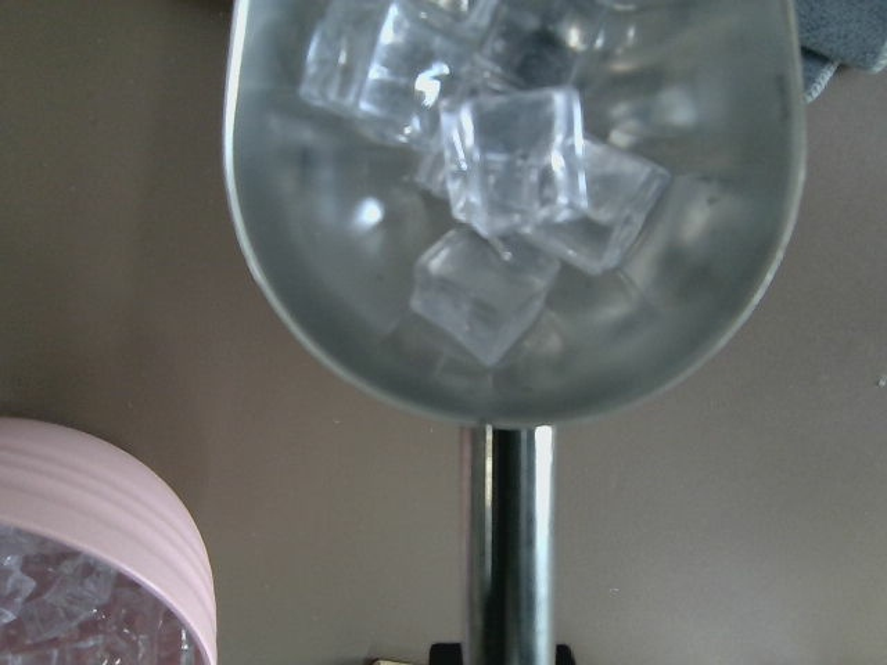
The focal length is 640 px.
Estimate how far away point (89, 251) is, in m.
0.29
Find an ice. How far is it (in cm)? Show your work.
Location: (485, 297)
Edges: (433, 245), (533, 322)
Span in the image = √((533 − 433)² + (322 − 245)²) = 126 px
True span ≈ 1.9 cm
Depth = focal length × true span / span in the image = 640 × 1.9 / 126 = 9.7 cm
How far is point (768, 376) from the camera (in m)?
0.34
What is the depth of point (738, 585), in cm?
40.8
